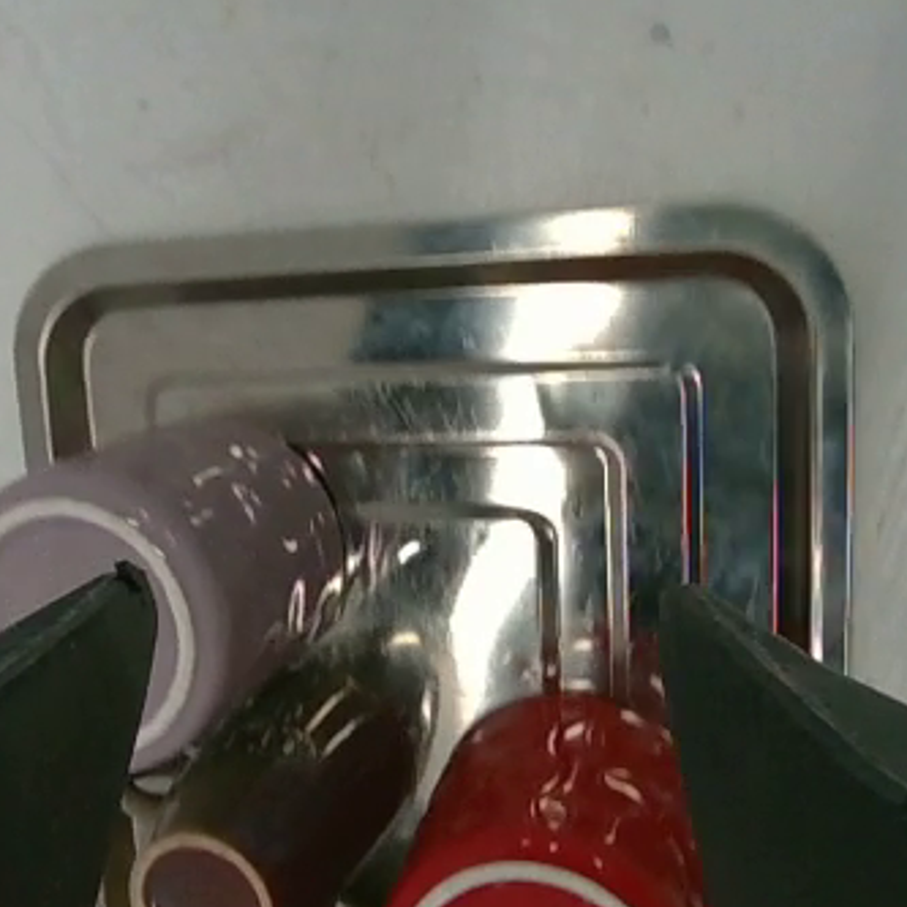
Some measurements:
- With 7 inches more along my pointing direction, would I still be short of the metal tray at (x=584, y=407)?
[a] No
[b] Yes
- [a]
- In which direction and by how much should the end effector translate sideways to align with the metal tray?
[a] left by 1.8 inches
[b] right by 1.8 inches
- [b]
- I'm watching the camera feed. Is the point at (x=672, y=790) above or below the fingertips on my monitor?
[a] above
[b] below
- [b]
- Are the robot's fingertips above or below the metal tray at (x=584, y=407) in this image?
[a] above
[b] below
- [b]
